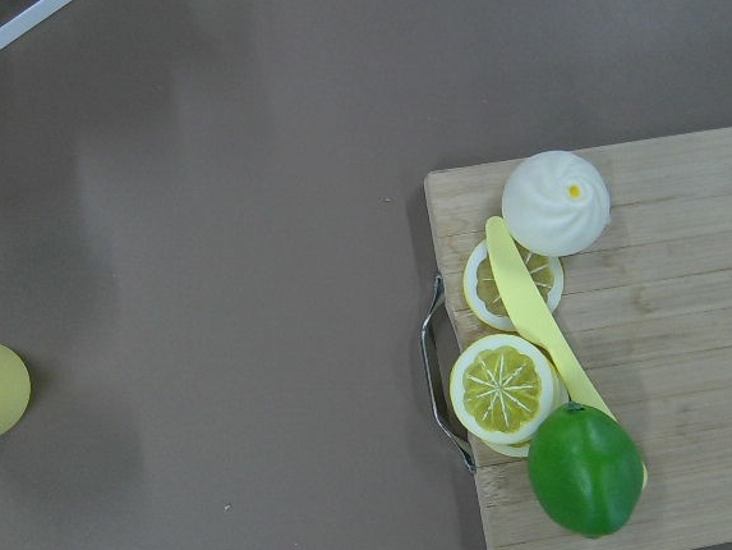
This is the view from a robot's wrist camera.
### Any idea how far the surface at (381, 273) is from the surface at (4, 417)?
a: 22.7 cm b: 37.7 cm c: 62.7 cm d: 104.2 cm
a: 22.7 cm

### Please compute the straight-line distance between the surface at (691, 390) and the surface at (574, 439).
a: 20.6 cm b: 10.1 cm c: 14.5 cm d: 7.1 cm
b: 10.1 cm

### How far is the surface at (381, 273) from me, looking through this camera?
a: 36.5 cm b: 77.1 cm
a: 36.5 cm

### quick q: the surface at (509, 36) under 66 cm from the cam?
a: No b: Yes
b: Yes

